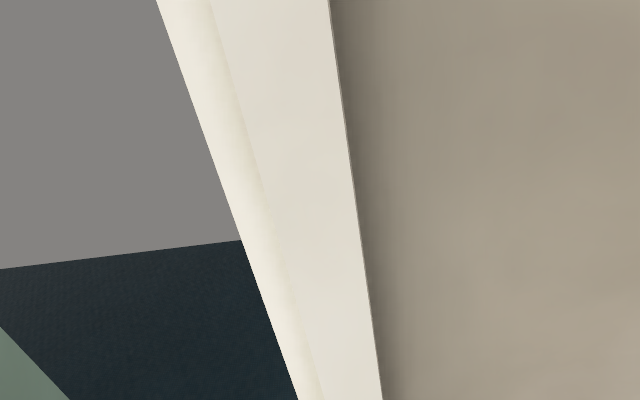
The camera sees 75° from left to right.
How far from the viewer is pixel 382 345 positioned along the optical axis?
1.433ft

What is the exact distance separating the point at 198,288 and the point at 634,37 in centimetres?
286.6

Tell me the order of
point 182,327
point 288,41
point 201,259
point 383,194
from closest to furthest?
point 288,41, point 383,194, point 182,327, point 201,259

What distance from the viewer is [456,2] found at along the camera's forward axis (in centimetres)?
24.5

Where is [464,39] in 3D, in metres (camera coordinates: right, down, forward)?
(0.089, -0.099, 0.257)

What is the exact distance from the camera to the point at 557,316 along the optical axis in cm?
40.9

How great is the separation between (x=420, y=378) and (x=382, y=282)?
16.5 cm

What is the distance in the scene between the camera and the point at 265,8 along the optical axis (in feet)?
0.60

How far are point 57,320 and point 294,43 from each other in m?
3.27

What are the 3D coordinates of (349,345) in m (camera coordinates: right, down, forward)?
(0.023, 0.112, 0.322)

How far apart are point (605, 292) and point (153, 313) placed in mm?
2772

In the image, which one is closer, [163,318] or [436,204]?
[436,204]

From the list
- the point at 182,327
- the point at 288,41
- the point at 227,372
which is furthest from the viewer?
the point at 182,327

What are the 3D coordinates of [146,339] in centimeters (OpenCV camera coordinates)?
(-106.0, 85.2, 255.6)

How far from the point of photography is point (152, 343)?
99.35 inches

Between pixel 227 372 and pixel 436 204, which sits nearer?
pixel 436 204

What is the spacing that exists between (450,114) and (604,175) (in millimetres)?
134

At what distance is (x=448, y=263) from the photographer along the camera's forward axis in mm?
368

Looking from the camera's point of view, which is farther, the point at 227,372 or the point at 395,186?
the point at 227,372

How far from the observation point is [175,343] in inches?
98.26

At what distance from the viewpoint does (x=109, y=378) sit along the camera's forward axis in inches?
93.32

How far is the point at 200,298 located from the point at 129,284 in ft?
2.02

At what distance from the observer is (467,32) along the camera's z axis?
10.02 inches
